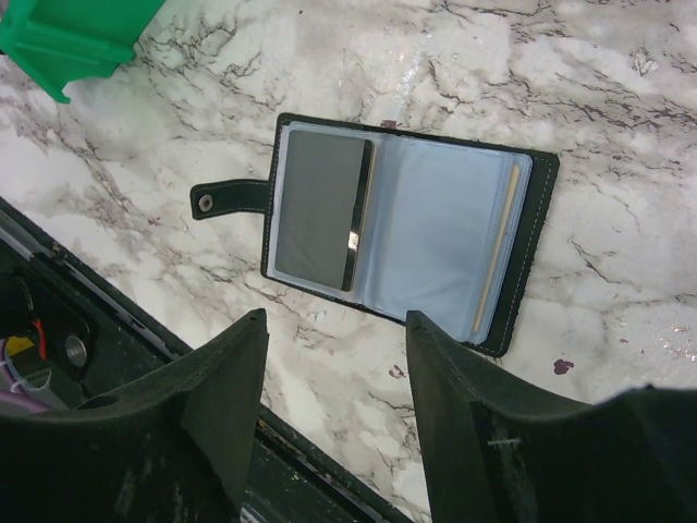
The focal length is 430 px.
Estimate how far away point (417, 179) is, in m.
0.216
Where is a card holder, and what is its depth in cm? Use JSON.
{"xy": [435, 234], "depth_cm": 21.7}
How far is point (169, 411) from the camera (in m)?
0.070
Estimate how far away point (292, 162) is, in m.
0.250
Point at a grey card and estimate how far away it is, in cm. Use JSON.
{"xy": [321, 207], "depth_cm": 24.5}
